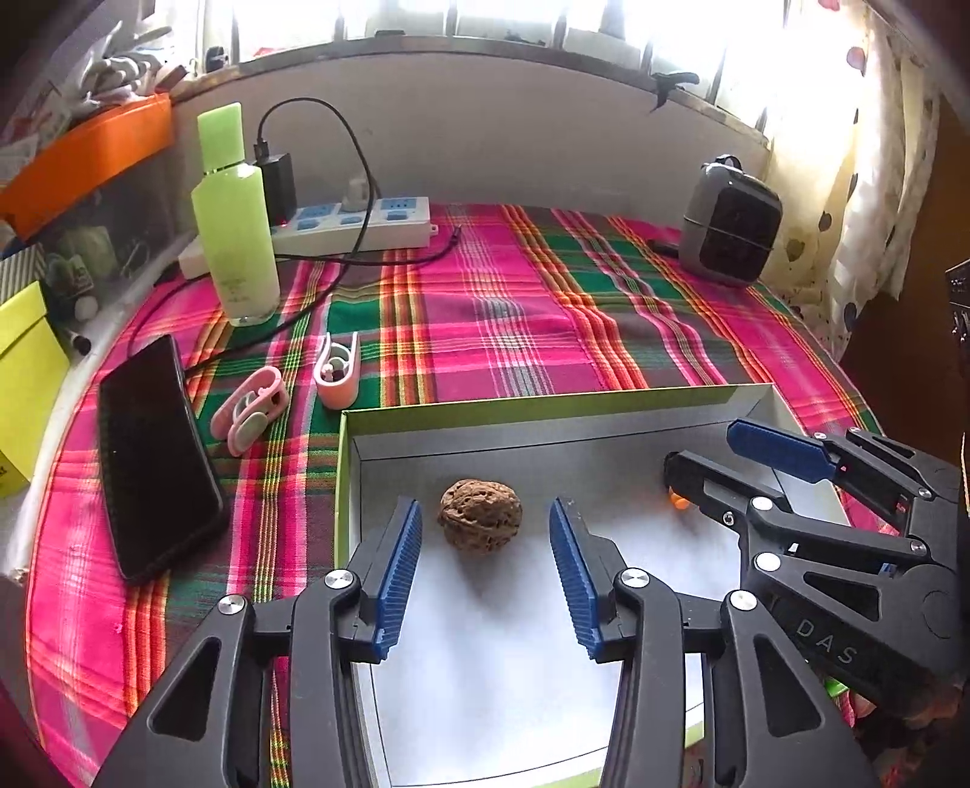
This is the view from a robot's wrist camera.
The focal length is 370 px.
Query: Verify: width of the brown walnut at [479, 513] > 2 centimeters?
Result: yep
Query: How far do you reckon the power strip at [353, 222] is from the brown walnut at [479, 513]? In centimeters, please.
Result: about 27.4 centimeters
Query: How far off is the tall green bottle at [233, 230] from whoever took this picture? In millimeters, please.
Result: about 170 millimeters
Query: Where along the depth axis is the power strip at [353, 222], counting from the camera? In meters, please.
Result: about 0.278 meters
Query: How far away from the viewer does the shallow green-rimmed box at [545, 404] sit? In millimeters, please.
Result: about 157 millimeters
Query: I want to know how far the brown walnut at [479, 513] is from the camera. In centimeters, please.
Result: about 12.7 centimeters
